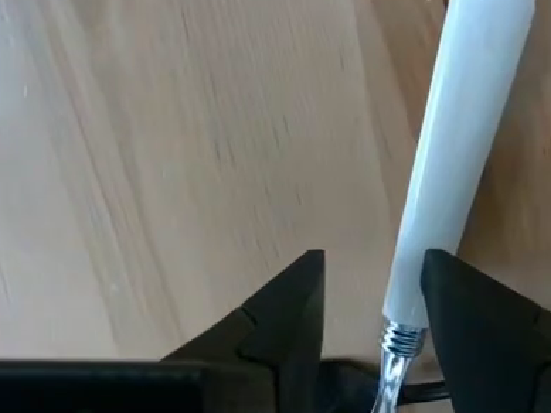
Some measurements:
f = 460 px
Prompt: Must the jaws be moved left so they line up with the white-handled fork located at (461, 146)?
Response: no

